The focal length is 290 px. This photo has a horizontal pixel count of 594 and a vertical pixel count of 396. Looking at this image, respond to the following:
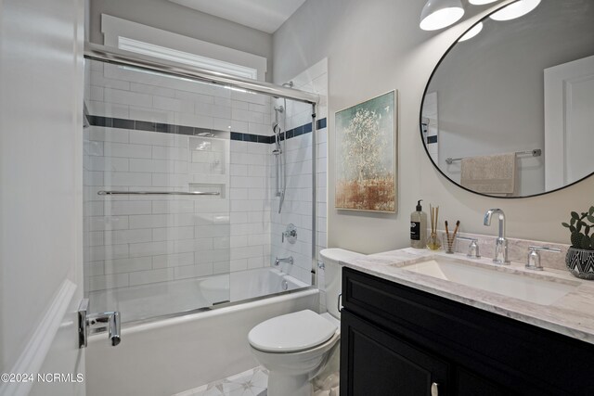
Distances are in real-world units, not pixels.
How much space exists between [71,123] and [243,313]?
1.60 m

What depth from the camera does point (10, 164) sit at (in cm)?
26

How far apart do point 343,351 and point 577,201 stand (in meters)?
1.00

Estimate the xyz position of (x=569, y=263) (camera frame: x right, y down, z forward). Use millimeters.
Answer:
(883, 214, 942)

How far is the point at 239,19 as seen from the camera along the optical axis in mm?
2646

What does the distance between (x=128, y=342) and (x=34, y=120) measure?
163cm

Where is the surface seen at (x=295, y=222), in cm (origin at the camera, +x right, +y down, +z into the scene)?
(-1, 21, 250)

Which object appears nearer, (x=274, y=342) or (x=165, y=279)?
(x=274, y=342)

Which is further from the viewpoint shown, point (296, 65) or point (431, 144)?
point (296, 65)

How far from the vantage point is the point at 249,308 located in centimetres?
191

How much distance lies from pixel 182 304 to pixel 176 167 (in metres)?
0.96

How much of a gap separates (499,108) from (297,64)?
1.76 m

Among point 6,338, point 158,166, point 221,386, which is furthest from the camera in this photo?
point 158,166

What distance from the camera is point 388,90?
168 centimetres

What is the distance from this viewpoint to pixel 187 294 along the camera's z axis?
6.64 ft

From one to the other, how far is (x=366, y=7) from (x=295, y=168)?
1.25 metres

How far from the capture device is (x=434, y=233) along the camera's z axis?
1.39 meters

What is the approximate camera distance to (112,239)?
1986 mm

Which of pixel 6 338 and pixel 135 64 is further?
pixel 135 64

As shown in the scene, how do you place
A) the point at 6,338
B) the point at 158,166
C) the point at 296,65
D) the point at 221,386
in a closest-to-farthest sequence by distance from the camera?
1. the point at 6,338
2. the point at 221,386
3. the point at 158,166
4. the point at 296,65

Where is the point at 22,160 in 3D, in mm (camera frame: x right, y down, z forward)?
(-280, -38, 297)

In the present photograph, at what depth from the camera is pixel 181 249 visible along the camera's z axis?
7.00 ft

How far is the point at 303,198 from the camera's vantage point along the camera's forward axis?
2.40 meters
